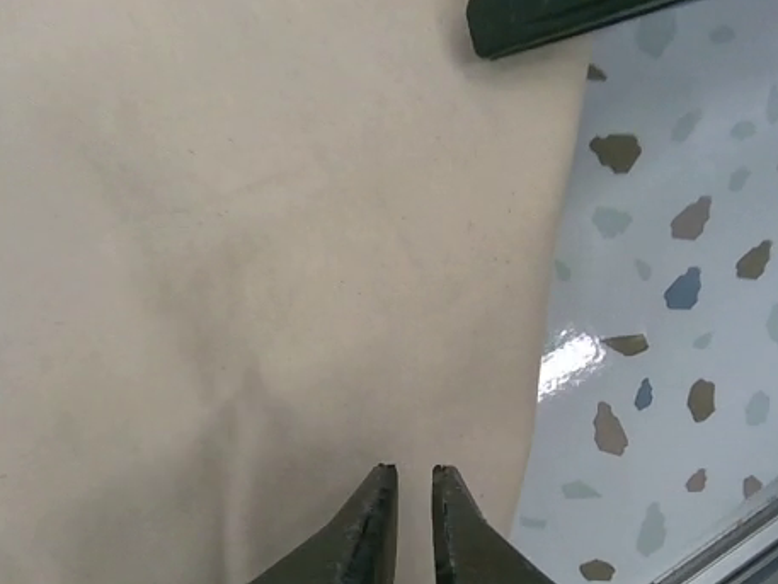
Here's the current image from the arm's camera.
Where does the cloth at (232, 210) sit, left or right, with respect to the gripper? left
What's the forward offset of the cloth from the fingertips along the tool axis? about 0.052 metres
